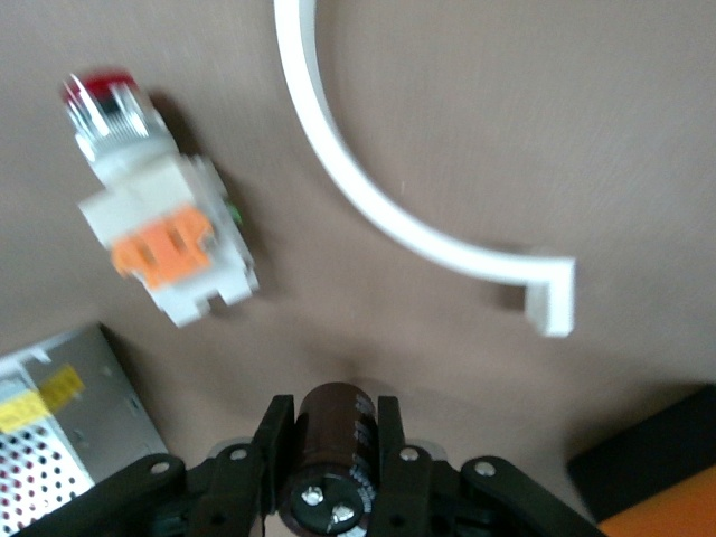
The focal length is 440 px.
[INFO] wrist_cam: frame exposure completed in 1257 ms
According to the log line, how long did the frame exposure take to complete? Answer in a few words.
1257 ms
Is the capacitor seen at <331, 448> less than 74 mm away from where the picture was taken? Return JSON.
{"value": false}
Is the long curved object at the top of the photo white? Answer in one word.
Yes
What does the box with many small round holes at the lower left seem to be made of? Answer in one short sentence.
It seems to be made of metal.
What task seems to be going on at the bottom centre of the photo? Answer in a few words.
Gripping a dark cylindrical component
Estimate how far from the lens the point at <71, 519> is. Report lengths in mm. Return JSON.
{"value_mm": 91}
